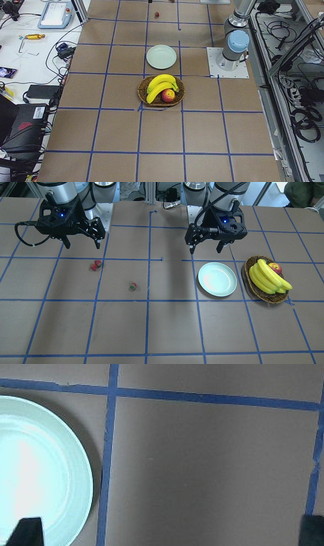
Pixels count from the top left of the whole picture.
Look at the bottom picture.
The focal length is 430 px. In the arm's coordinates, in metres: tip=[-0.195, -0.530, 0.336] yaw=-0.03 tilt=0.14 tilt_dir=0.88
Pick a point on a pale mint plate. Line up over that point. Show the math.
Pale mint plate: pixel (3, 480)
Going straight down, the gripper lands at: (131, 434)
Error right in the picture ≈ -0.146 m
Error up in the picture ≈ -0.050 m
Picture right, in the arm's axes = (cos(yaw), sin(yaw)) = (cos(-0.03), sin(-0.03)) = (1.000, -0.030)
Picture up, in the arm's axes = (-sin(yaw), cos(yaw)) = (0.030, 1.000)
Move = error right × picture right + error up × picture up = -0.146 × (1.000, -0.030) + (-0.050) × (0.030, 1.000) = (-0.147, -0.046) m
Target = tip + move = (-0.195, -0.530) + (-0.147, -0.046) = (-0.342, -0.576) m
Length of the move = √((-0.147)² + (-0.046)²) = 0.154 m
Lined up to begin with (within 0.02 m)? 0.154 ≥ 0.02, so no
